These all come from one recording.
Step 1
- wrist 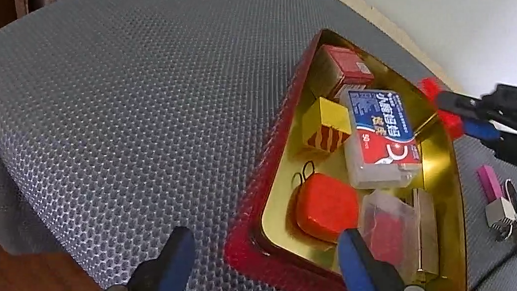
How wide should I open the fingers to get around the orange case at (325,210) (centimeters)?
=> 5.4 cm
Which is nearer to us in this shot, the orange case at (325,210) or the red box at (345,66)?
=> the orange case
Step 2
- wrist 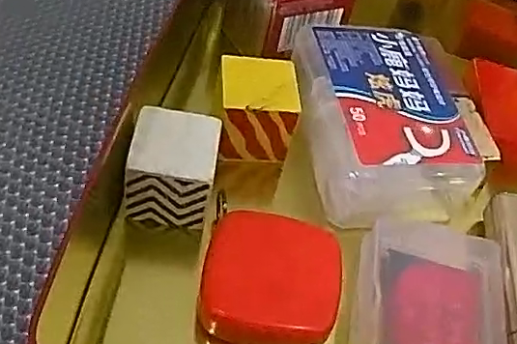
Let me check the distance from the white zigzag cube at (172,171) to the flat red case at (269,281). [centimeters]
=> 5.1 cm
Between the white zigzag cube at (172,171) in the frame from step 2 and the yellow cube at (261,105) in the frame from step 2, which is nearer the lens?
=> the white zigzag cube
